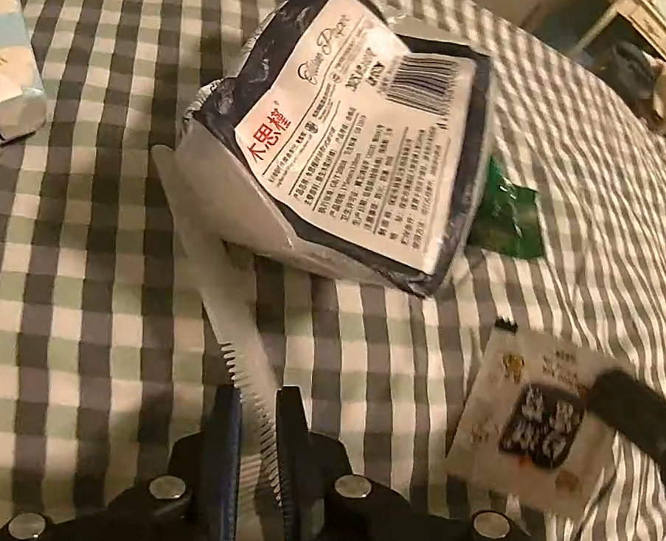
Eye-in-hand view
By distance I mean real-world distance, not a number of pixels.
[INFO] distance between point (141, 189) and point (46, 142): 3.9cm.
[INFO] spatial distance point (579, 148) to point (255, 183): 27.2cm.
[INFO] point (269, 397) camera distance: 12.5cm.
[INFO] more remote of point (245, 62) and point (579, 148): Point (579, 148).
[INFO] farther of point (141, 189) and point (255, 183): Point (141, 189).
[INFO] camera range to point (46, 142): 12.6cm.
